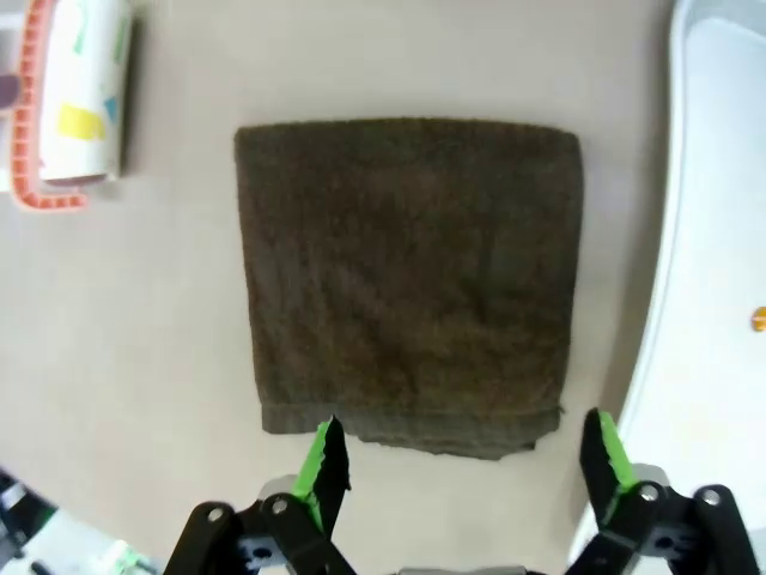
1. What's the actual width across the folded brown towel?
16.2 centimeters
